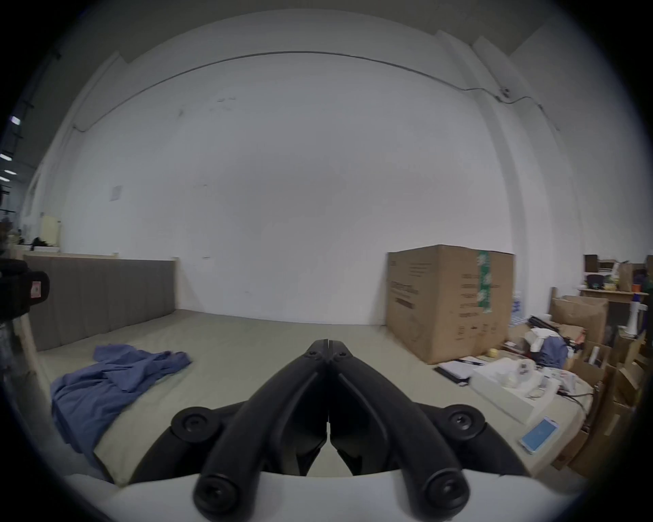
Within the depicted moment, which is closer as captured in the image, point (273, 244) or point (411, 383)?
point (411, 383)

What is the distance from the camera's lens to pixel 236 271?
1.220m

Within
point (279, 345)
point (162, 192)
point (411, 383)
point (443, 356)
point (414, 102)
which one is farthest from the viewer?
point (414, 102)

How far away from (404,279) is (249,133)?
5.028ft

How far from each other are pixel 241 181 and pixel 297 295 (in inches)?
35.51

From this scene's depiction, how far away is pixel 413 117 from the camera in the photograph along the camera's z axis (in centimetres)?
130.4

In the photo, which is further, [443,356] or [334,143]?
[334,143]

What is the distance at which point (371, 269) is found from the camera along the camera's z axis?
1.271 metres

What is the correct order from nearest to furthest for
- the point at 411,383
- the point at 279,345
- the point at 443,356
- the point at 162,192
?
the point at 411,383 < the point at 443,356 < the point at 279,345 < the point at 162,192

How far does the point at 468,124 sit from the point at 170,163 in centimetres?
293.4

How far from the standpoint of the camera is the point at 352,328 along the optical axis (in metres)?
1.159

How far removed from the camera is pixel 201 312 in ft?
3.845

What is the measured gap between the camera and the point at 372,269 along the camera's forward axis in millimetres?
1271

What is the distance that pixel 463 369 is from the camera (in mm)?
543

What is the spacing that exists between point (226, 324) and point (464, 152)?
92.86 inches

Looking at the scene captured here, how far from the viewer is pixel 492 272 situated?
0.669 metres

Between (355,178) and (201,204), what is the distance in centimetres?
115.4

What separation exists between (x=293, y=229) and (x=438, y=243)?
3.462 ft

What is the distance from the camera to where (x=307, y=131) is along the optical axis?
1.260 metres

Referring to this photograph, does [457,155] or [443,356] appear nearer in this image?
[443,356]

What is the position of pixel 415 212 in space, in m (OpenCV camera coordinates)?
(0.647, -0.354, 1.288)

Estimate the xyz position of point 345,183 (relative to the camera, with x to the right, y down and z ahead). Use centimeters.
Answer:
(13.0, -54.3, 127.0)

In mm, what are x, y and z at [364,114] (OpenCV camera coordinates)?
(316, -1216, 1284)
